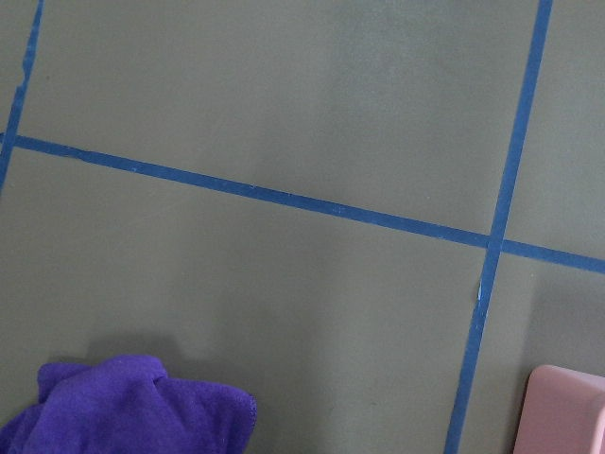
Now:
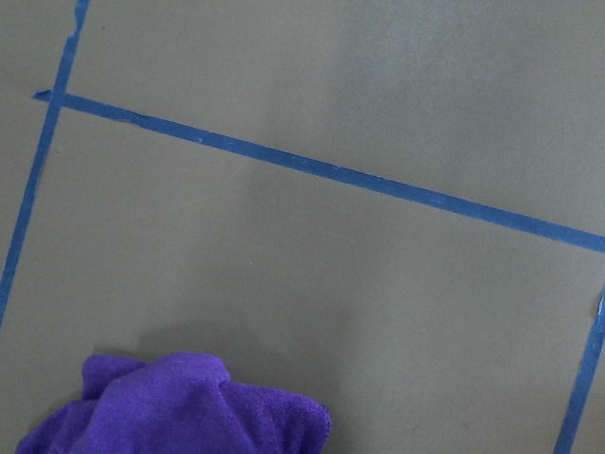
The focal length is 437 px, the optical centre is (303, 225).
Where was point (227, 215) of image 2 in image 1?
[161, 233]
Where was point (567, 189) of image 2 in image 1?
[445, 195]
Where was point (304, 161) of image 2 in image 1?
[225, 183]
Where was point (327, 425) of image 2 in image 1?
[253, 410]
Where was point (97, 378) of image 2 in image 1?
[51, 383]
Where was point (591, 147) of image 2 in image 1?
[462, 158]
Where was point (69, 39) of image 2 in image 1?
[18, 88]
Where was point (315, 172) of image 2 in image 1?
[234, 192]
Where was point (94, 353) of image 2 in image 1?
[48, 362]
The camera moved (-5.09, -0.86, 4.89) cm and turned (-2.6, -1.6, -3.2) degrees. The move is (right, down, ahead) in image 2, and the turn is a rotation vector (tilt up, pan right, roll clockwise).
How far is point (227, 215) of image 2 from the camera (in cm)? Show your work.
In image 1: (161, 233)
Lens distortion: small
With the camera's turn undone = (161, 233) rotated by (2.6, 1.6, 3.2) degrees = (175, 206)
Parallax in x = 175 - 227 = -52 px
Pixels from centre = 175 - 303 = -128 px
Depth = (focal length * move right - pixels from centre * move ahead) / parallax = (437 * (-5.09) - (-128) * 4.89) / (-52) = (-2224.33 - (-625.92)) / (-52) = -1598.41 / (-52) = 30.7 cm
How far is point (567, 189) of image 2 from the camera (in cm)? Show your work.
In image 1: (445, 195)
Lens distortion: small
With the camera's turn undone = (445, 195) rotated by (2.6, 1.6, 3.2) degrees = (461, 183)
Parallax in x = 461 - 567 = -106 px
Pixels from centre = 461 - 303 = 158 px
Depth = (focal length * move right - pixels from centre * move ahead) / parallax = (437 * (-5.09) - 158 * 4.89) / (-106) = (-2224.33 - 772.62) / (-106) = -2996.95 / (-106) = 28.3 cm
